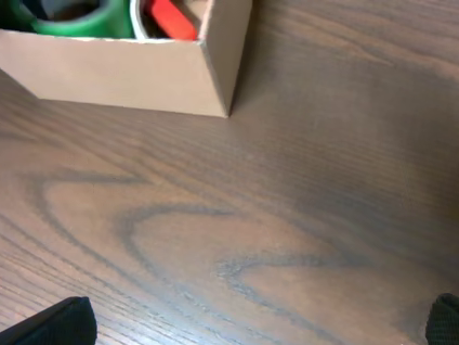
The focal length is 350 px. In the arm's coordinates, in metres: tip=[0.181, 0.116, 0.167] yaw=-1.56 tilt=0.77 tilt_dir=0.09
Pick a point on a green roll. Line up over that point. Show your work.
Green roll: pixel (75, 16)
Where the gripper would land: (277, 318)
Offset right in the picture ≈ -0.156 m
Offset up in the picture ≈ 0.225 m
Picture right, in the arm's axes = (cos(yaw), sin(yaw)) = (cos(-1.56), sin(-1.56)) = (0.011, -1.000)
Picture up, in the arm's axes = (-sin(yaw), cos(yaw)) = (1.000, 0.011)
Move = offset right × picture right + offset up × picture up = -0.156 × (0.011, -1.000) + 0.225 × (1.000, 0.011) = (0.223, 0.158) m
Goal = tip + move = (0.181, 0.116) + (0.223, 0.158) = (0.404, 0.274) m
Length of the move = √(0.223² + 0.158²) = 0.273 m
Lined up before the move (within 0.02 m)? 0.273 ≥ 0.02, so no
